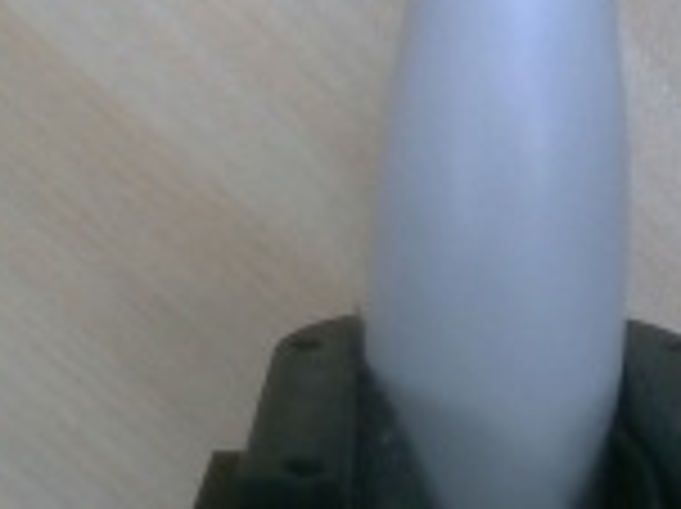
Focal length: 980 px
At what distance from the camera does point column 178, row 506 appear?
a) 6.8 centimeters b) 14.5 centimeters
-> b) 14.5 centimeters
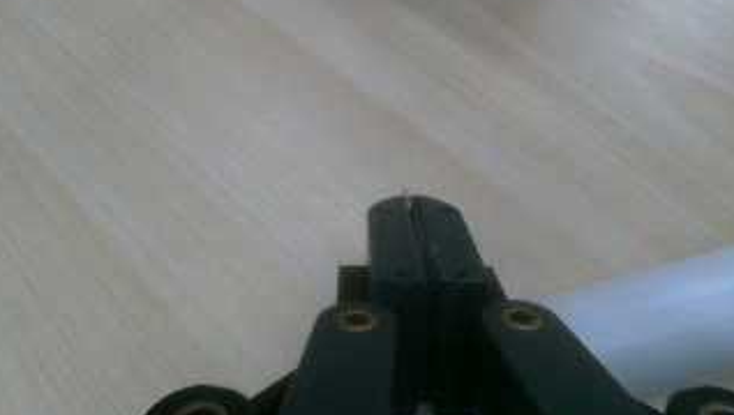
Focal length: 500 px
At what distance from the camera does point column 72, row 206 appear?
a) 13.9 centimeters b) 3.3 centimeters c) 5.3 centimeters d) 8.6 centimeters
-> a) 13.9 centimeters
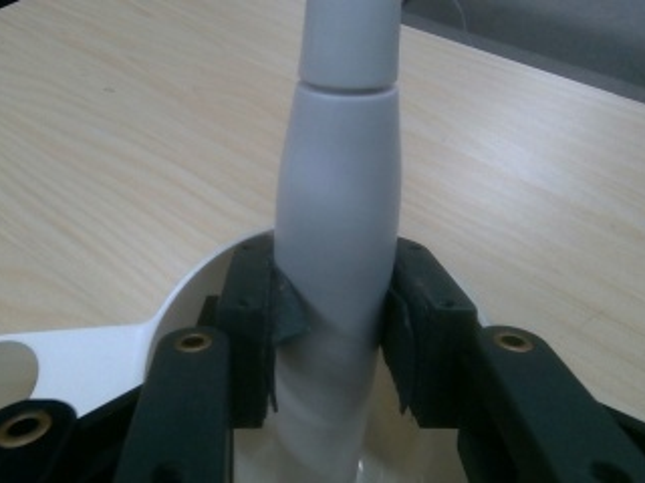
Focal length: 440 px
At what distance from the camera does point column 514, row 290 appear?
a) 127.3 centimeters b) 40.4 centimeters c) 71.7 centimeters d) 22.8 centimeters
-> d) 22.8 centimeters
